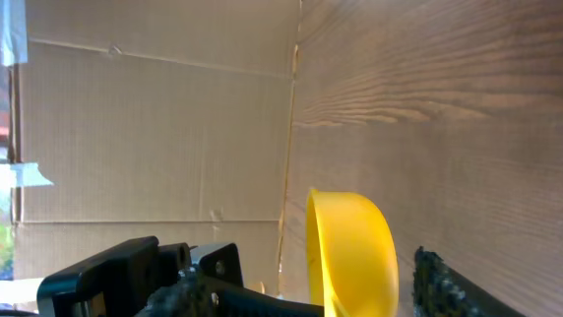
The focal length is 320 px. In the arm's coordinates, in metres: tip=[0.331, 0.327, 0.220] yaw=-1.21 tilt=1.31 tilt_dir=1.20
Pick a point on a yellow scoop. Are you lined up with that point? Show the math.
Yellow scoop: at (352, 259)
Going straight down, the gripper lands at: (335, 292)
Offset right in the image ≈ -0.008 m (measured parallel to the ground, though from here the point appears right of the landing spot)
Offset up in the image ≈ 0.009 m
Image right, in the arm's axes = (cos(yaw), sin(yaw)) = (cos(-1.21), sin(-1.21)) = (0.353, -0.936)
Image up, in the arm's axes = (-sin(yaw), cos(yaw)) = (0.936, 0.353)
Move = offset right * image right + offset up * image up = -0.008 * (0.353, -0.936) + 0.009 * (0.936, 0.353) = (0.006, 0.011) m
Goal = tip + move = (0.331, 0.327) + (0.006, 0.011) = (0.337, 0.338) m
Distance to move = sqrt(0.006^2 + 0.011^2) = 0.013 m
Lined up (within 0.02 m)? 0.013 < 0.02, so yes
